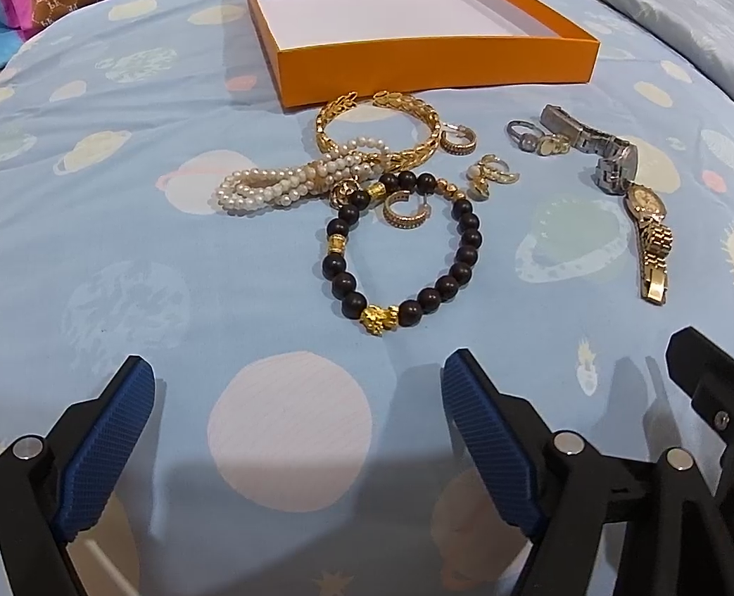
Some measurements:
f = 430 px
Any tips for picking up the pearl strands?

Grip the bundle gently and lift slowly so the strands don't snag on the pieces beside it.

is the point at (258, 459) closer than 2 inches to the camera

No

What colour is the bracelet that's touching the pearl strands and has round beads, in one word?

Black

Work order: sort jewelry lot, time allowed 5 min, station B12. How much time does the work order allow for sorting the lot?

The work order allows 5 min.

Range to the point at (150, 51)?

Approximately 9.5 inches

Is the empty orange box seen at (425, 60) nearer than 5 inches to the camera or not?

No

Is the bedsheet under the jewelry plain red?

No, the sheet is light blue with a pattern of pale shapes.

